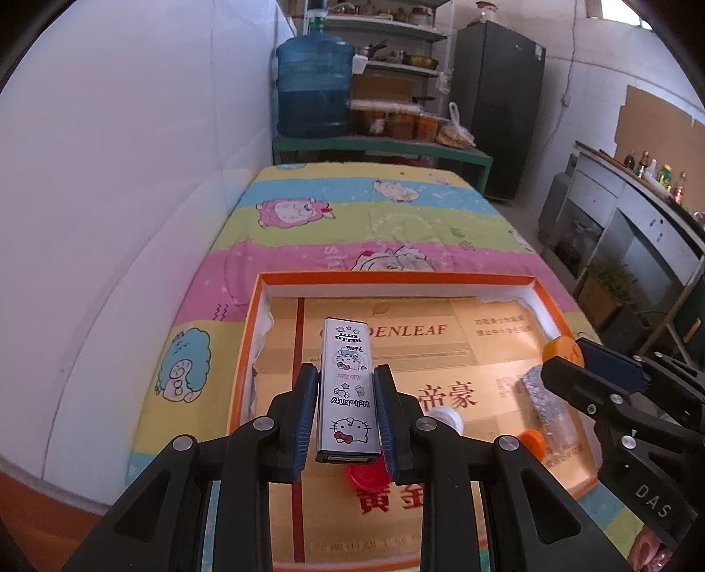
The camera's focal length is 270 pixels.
The z-distance from the camera to the point at (467, 233) is 38.6 cm.
The z-distance from the camera to the point at (523, 177) is 178.9 cm.
The real-world distance between the point at (467, 233) and the point at (552, 328) is approximately 20.7 cm.
The distance from the camera to the point at (314, 277) is 24.5 cm.
